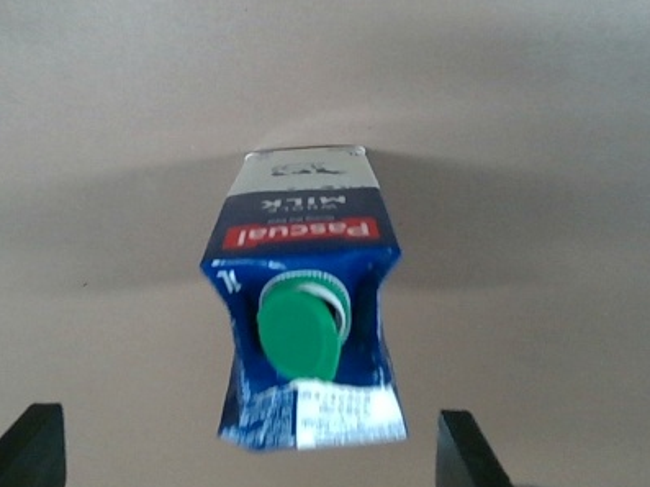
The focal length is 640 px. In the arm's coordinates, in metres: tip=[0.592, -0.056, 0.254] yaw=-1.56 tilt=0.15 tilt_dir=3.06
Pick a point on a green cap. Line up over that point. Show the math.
Green cap: at (306, 310)
Going straight down, the gripper lands at: (262, 352)
Gap right in the picture: about 0.015 m
Gap up in the picture: about 0.016 m
Picture right, in the arm's axes = (cos(yaw), sin(yaw)) = (cos(-1.56), sin(-1.56)) = (0.011, -1.000)
Picture up, in the arm's axes = (-sin(yaw), cos(yaw)) = (1.000, 0.011)
Move = gap right * picture right + gap up * picture up = 0.015 * (0.011, -1.000) + 0.016 * (1.000, 0.011) = (0.016, -0.015) m
Goal = tip + move = (0.592, -0.056) + (0.016, -0.015) = (0.608, -0.071) m
Length of the move = sqrt(0.016^2 + (-0.015)^2) = 0.022 m
Lined up already (within 0.02 m)? 0.022 >= 0.02, so no
